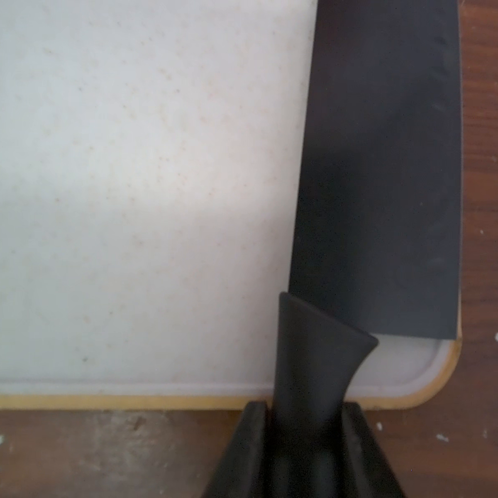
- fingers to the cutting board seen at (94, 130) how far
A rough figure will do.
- About 5 in.
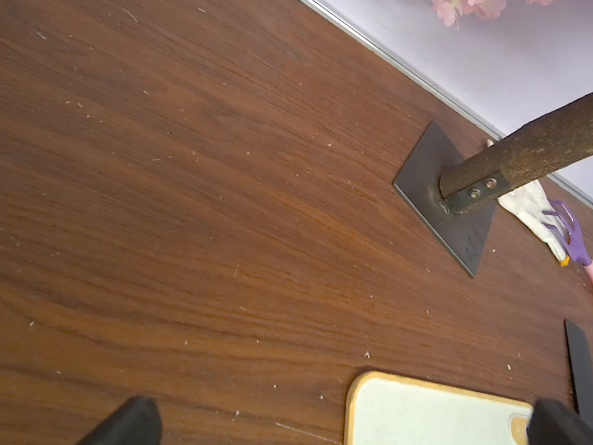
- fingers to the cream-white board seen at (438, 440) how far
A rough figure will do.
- About 11 in.
